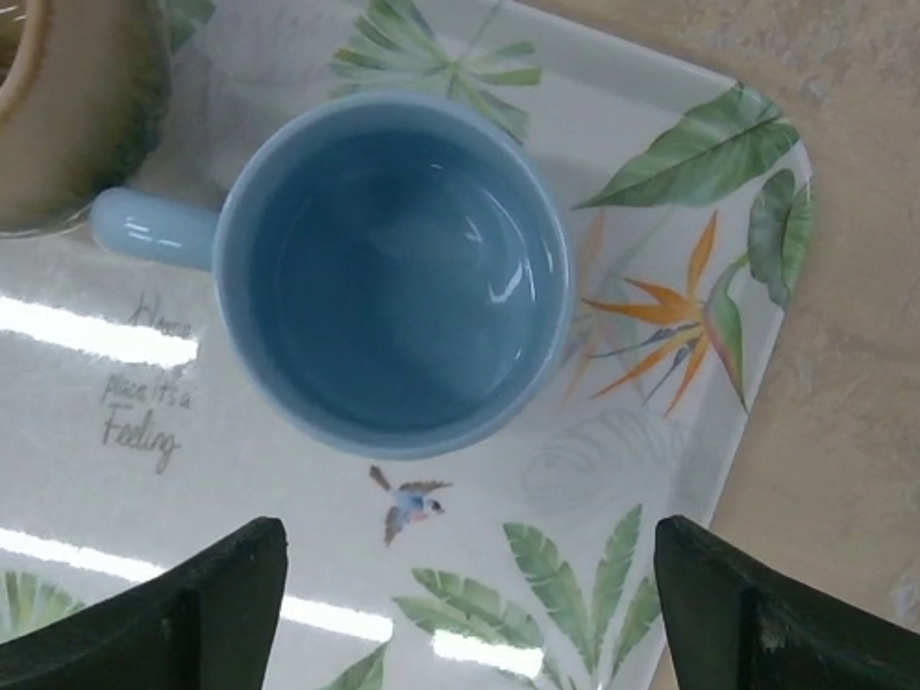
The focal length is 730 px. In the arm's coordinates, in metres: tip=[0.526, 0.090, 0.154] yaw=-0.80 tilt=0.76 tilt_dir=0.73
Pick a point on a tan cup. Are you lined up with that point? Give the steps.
Tan cup: pixel (15, 106)
Spot straight below the gripper: (460, 450)
Gap right in the image ≈ -0.105 m
Gap up in the image ≈ 0.094 m
Image right, in the arm's axes = (cos(yaw), sin(yaw)) = (cos(-0.80), sin(-0.80)) = (0.697, -0.717)
Image up, in the arm's axes = (-sin(yaw), cos(yaw)) = (0.717, 0.697)
Move = gap right × image right + gap up × image up = -0.105 × (0.697, -0.717) + 0.094 × (0.717, 0.697) = (-0.006, 0.141) m
Goal = tip + move = (0.526, 0.090) + (-0.006, 0.141) = (0.520, 0.231) m
Distance to move = √((-0.006)² + 0.141²) = 0.141 m
Lined up (within 0.02 m)? 0.141 ≥ 0.02, so no
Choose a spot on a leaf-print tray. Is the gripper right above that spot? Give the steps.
Leaf-print tray: pixel (74, 430)
Spot straight below the gripper: (460, 450)
Gap right in the image ≈ -0.144 m
Gap up in the image ≈ 0.009 m
Image right, in the arm's axes = (cos(yaw), sin(yaw)) = (cos(-0.80), sin(-0.80)) = (0.697, -0.717)
Image up, in the arm's axes = (-sin(yaw), cos(yaw)) = (0.717, 0.697)
Move = gap right × image right + gap up × image up = -0.144 × (0.697, -0.717) + 0.009 × (0.717, 0.697) = (-0.094, 0.110) m
Goal = tip + move = (0.526, 0.090) + (-0.094, 0.110) = (0.432, 0.200) m
Distance to move = √((-0.094)² + 0.110²) = 0.145 m
Lined up (within 0.02 m)? 0.145 ≥ 0.02, so no
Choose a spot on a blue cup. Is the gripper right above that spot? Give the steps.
Blue cup: pixel (385, 248)
Spot straight below the gripper: (460, 450)
Gap right in the image ≈ -0.026 m
Gap up in the image ≈ 0.072 m
Image right, in the arm's axes = (cos(yaw), sin(yaw)) = (cos(-0.80), sin(-0.80)) = (0.697, -0.717)
Image up, in the arm's axes = (-sin(yaw), cos(yaw)) = (0.717, 0.697)
Move = gap right × image right + gap up × image up = -0.026 × (0.697, -0.717) + 0.072 × (0.717, 0.697) = (0.034, 0.069) m
Goal = tip + move = (0.526, 0.090) + (0.034, 0.069) = (0.560, 0.159) m
Distance to move = √(0.034² + 0.069²) = 0.077 m
Lined up (within 0.02 m)? 0.077 ≥ 0.02, so no
